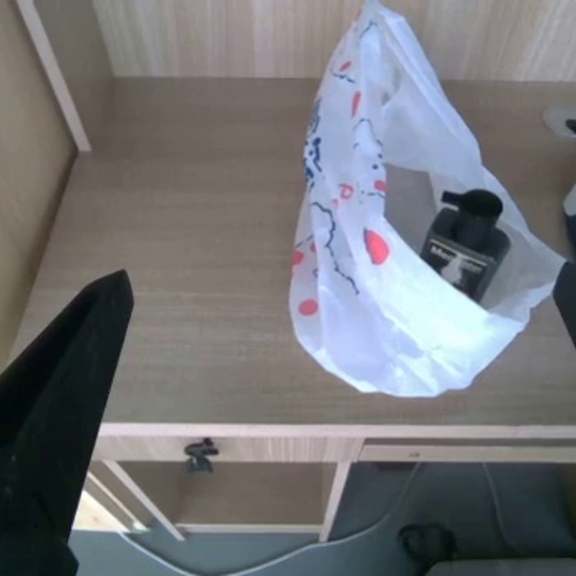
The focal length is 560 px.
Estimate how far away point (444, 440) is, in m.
0.533
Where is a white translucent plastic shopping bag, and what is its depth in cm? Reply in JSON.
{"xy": [395, 332], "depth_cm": 43.6}
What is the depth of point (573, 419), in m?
0.467
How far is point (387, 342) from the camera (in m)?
0.446
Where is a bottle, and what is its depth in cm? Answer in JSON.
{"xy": [465, 246], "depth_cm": 44.1}
